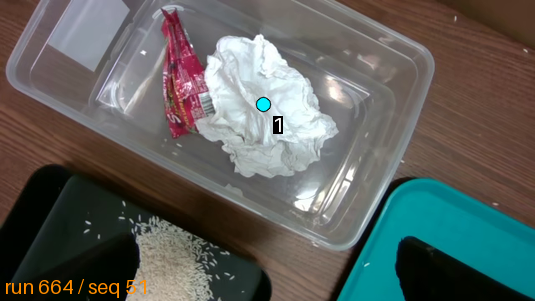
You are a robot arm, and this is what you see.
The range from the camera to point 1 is 29 centimetres.
